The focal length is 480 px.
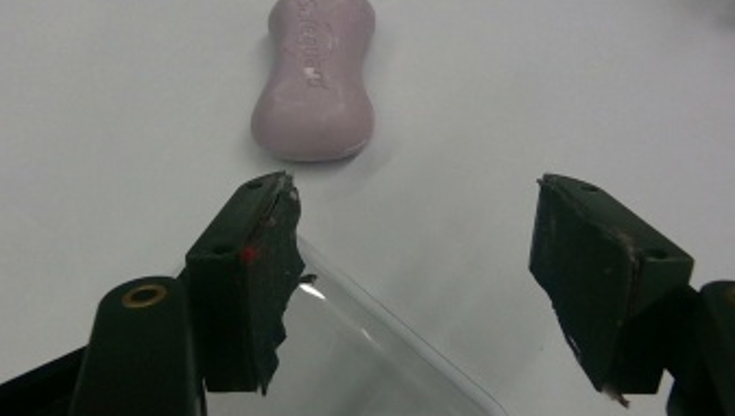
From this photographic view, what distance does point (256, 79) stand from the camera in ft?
0.768

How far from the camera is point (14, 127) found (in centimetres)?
23.0

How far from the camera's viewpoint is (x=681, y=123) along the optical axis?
20.5cm

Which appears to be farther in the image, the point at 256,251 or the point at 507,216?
the point at 507,216

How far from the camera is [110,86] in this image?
0.239m

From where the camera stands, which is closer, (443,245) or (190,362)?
(190,362)

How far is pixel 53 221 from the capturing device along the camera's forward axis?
8.02 inches

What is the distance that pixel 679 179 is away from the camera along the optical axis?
0.192m

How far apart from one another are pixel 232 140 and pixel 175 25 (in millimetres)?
91

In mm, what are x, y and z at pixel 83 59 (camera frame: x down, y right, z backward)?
(-79, -150, -249)

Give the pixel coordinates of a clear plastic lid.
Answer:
(391, 390)

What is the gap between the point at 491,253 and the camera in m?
0.183

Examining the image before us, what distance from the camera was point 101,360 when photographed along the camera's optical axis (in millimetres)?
59

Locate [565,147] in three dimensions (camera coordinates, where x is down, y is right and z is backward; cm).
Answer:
(-2.7, 8.6, -20.3)

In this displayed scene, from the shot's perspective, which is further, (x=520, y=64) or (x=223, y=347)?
(x=520, y=64)

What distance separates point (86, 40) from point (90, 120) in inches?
2.36

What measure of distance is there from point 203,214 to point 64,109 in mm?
102

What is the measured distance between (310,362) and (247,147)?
0.100m
